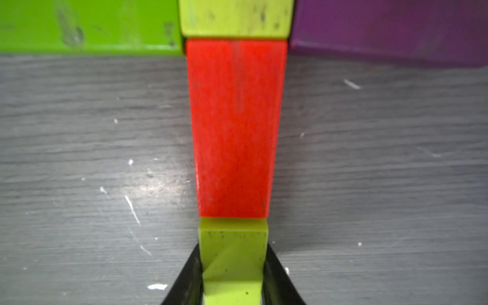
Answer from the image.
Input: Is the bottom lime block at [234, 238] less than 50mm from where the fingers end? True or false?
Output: true
